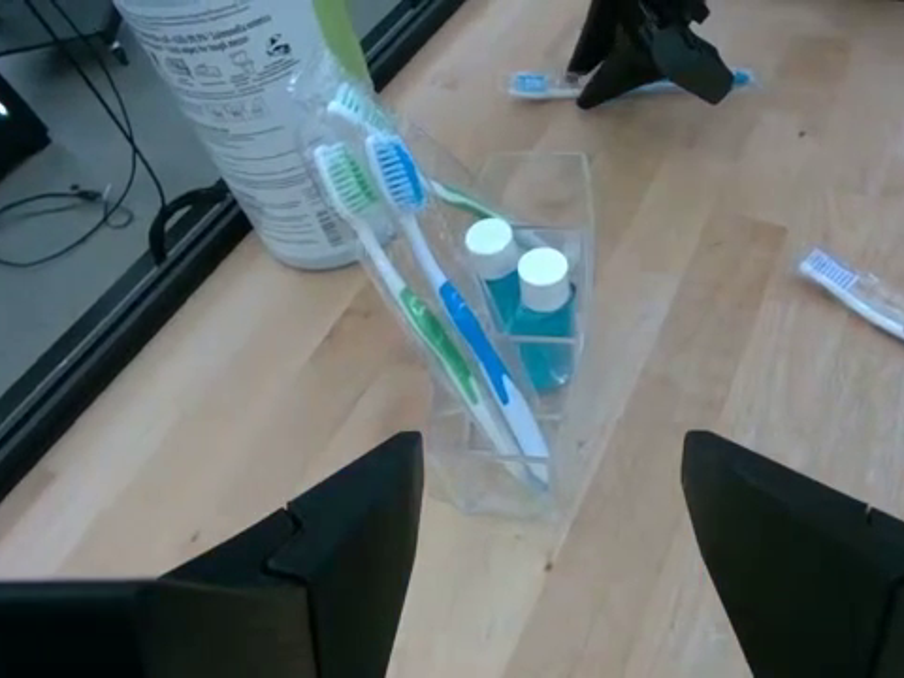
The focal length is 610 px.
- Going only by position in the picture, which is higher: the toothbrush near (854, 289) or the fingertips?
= the toothbrush near (854, 289)
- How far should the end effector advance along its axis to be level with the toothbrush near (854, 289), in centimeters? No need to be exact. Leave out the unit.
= 24
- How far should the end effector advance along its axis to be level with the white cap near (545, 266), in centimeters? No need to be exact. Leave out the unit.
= 17
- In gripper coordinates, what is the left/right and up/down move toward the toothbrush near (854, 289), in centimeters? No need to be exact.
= 20 right and 3 down
